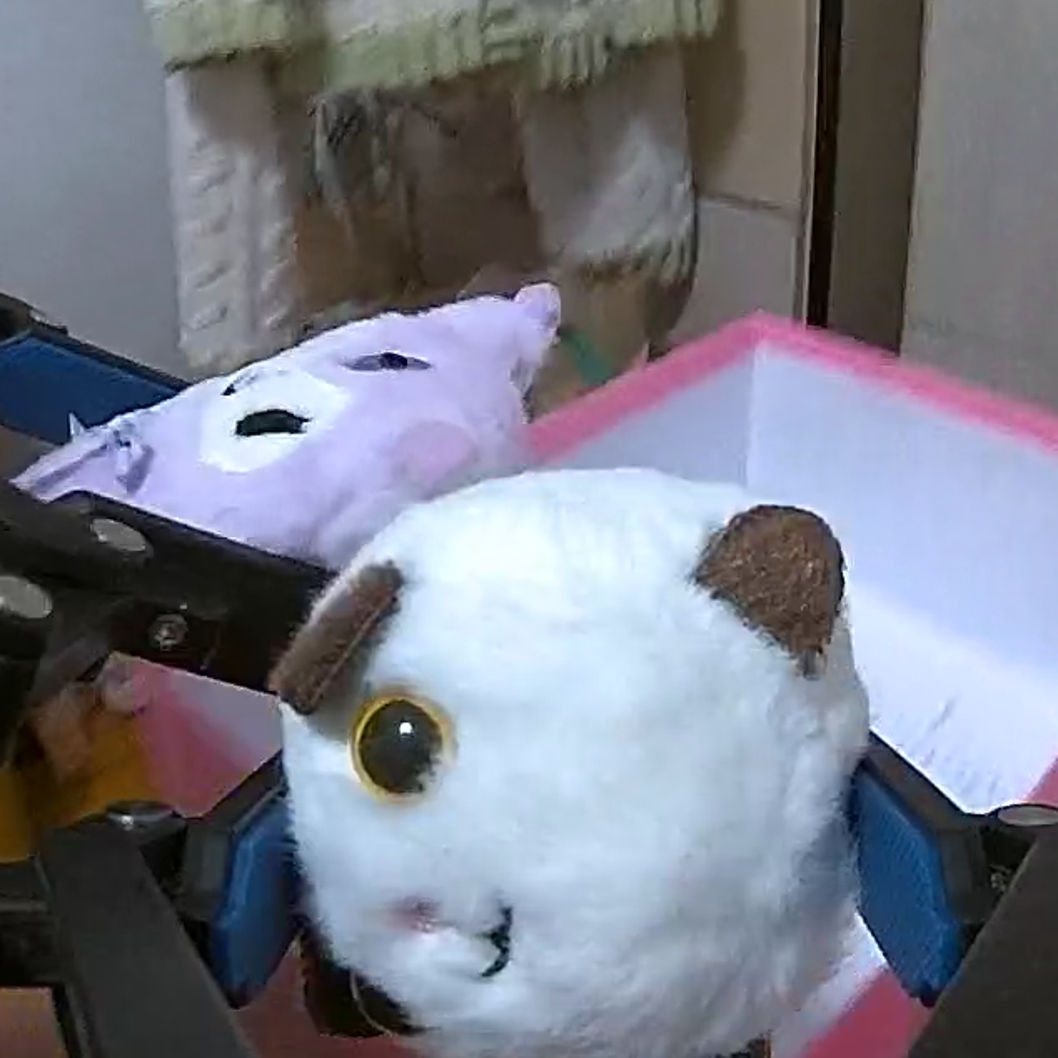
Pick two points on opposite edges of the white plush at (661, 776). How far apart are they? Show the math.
Actual size ~ 5.4 cm
Endpoints: (291, 824), (862, 751)
Size in the image = sqrt((862 - 291)**2 + (824 - 751)**2) = 576 px
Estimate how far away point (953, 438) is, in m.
0.44
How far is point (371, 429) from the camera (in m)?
0.18
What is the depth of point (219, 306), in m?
1.10
